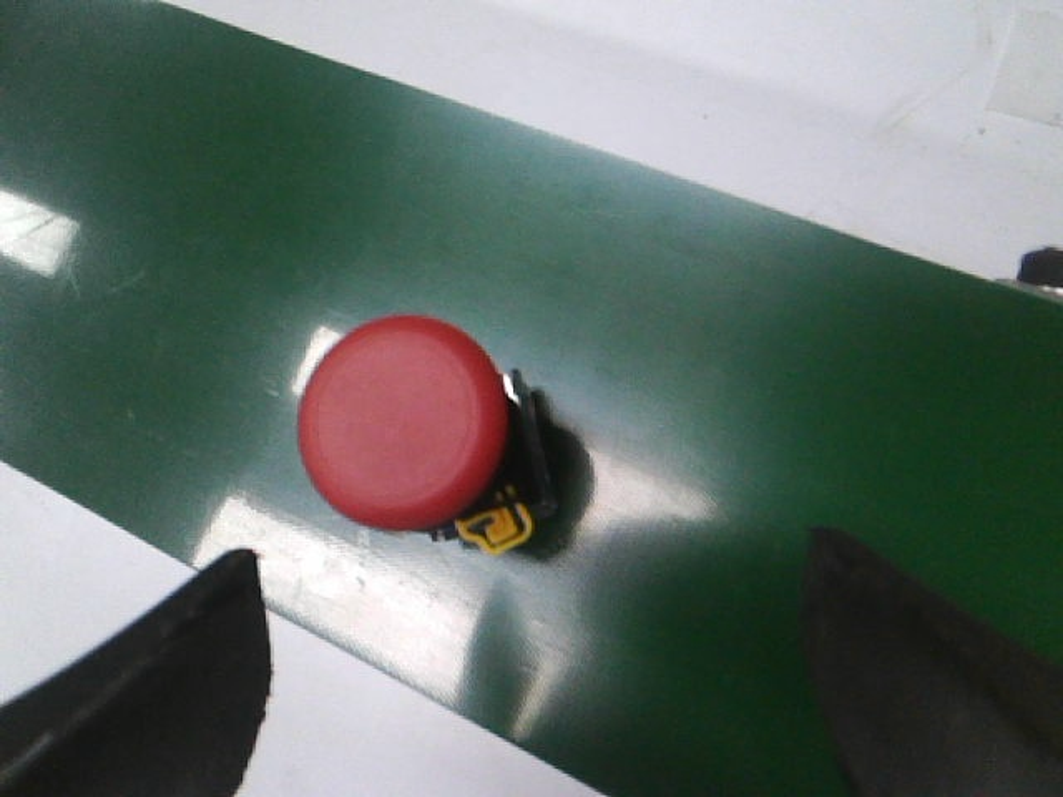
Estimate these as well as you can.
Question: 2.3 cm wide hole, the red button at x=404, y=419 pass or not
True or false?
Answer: false

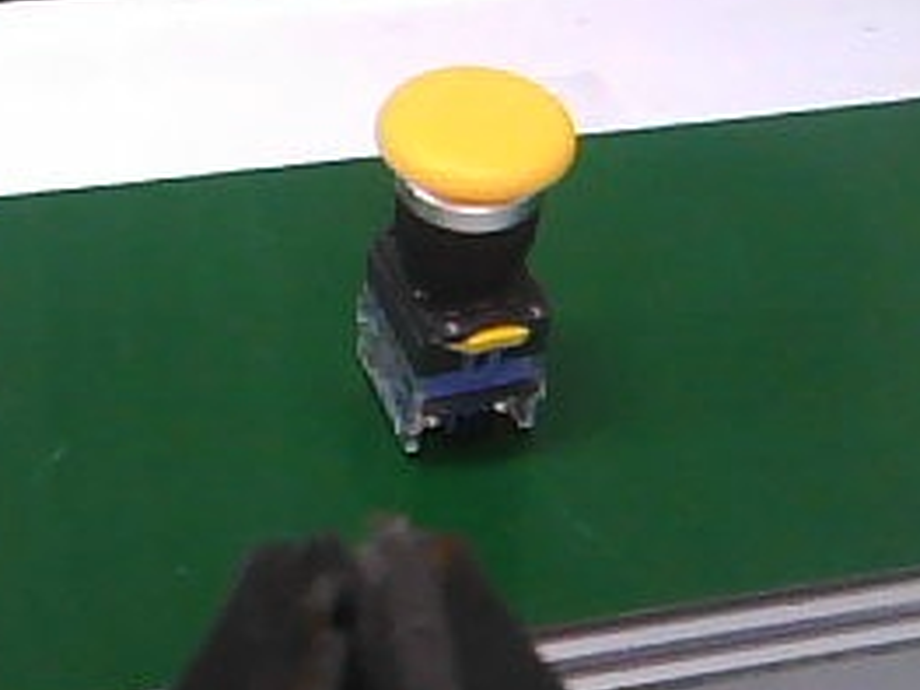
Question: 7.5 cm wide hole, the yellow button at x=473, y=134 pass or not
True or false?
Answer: true

